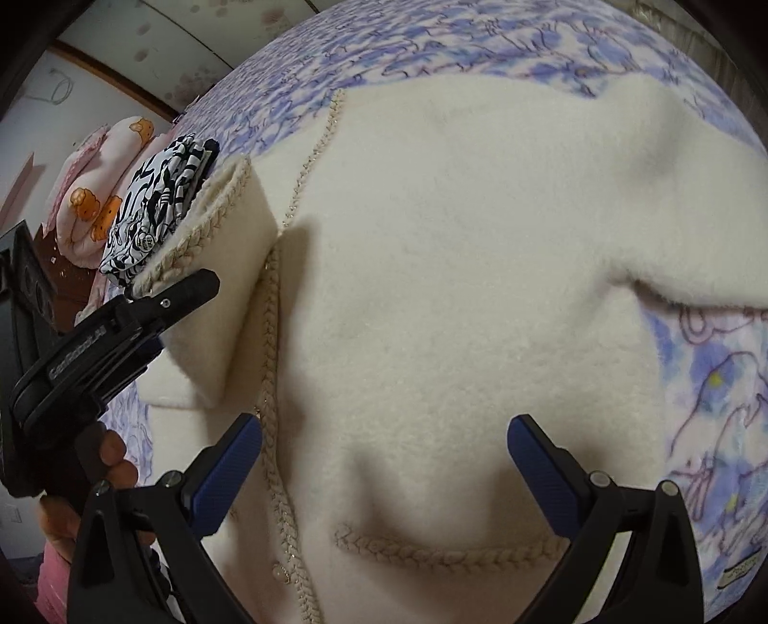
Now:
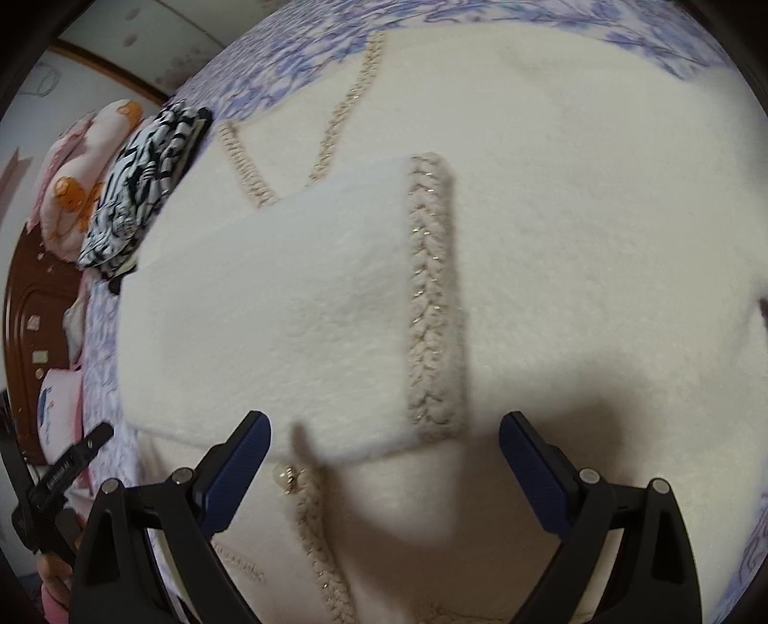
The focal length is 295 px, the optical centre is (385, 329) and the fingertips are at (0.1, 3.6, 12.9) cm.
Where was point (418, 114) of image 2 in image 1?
[356, 168]
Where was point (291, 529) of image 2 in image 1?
[259, 470]
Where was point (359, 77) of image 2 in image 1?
[324, 132]
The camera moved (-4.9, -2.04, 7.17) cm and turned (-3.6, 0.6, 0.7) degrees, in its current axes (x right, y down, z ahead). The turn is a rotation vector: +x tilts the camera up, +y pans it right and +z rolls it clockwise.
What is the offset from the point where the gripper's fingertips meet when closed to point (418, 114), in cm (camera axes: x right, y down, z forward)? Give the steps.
Match in image 1: (356, 168)
Lens distortion: too large to triangulate
Depth ≈ 14.4 cm
Right of the camera ≈ 2.0 cm
Down from the camera ≈ -13.2 cm
Offset = (right, down, depth) - fingertips = (2.0, -13.2, 14.4) - (0.1, 3.6, 12.9) = (1.9, -16.8, 1.5) cm
Between the fingers? no
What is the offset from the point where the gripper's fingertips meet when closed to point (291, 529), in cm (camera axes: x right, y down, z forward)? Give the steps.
Match in image 1: (259, 470)
Lens distortion: too large to triangulate
Depth ≈ 14.2 cm
Right of the camera ≈ -5.7 cm
Down from the camera ≈ 12.1 cm
Offset = (right, down, depth) - fingertips = (-5.7, 12.1, 14.2) - (0.1, 3.6, 12.9) = (-5.8, 8.5, 1.3) cm
Between the fingers? no
